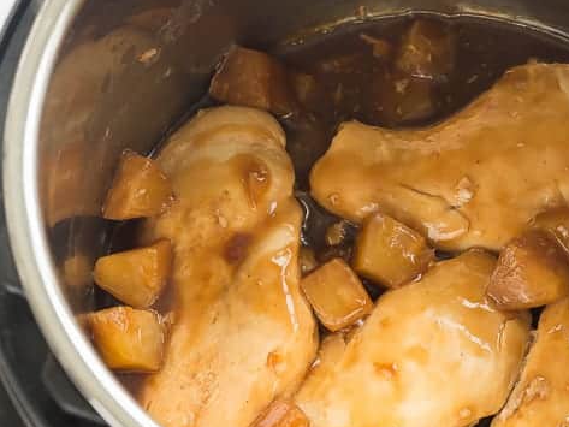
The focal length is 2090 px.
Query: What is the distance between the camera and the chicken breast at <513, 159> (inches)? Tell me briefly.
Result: The chicken breast at <513, 159> sits 32.6 in from the camera.
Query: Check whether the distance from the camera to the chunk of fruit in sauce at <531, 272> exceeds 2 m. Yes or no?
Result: No
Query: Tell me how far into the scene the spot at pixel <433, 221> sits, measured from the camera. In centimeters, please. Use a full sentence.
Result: Relative to the camera, the spot at pixel <433, 221> sits at a depth of 82.4 cm.
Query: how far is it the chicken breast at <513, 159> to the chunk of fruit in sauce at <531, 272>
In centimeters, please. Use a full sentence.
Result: From the chicken breast at <513, 159> to the chunk of fruit in sauce at <531, 272> it is 5.6 cm.
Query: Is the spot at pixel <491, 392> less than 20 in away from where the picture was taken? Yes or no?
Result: No
